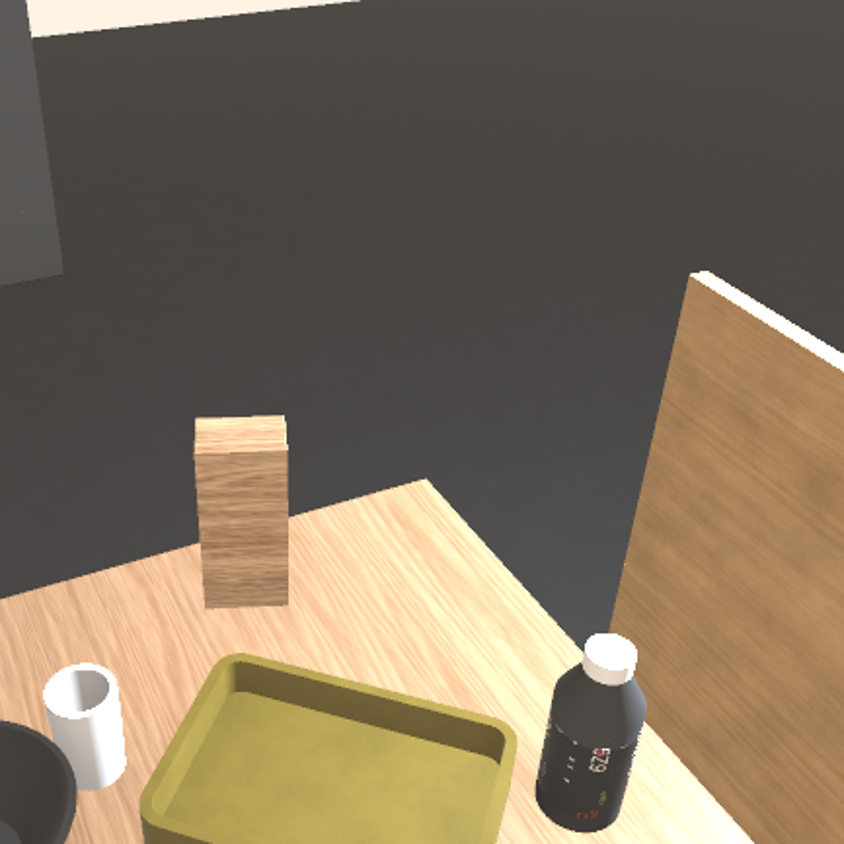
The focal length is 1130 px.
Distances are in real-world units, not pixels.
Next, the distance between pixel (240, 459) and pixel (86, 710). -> 20.2cm.
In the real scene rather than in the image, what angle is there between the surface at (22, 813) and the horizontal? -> 45°.
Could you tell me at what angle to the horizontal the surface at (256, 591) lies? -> 90°.
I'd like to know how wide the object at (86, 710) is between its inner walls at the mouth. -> 3.7cm.
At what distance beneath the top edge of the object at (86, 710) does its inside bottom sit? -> 6.6cm.
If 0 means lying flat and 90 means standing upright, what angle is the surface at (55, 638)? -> 0°.
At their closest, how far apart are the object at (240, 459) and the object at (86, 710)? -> 14.1cm.
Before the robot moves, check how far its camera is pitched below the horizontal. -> 34°.
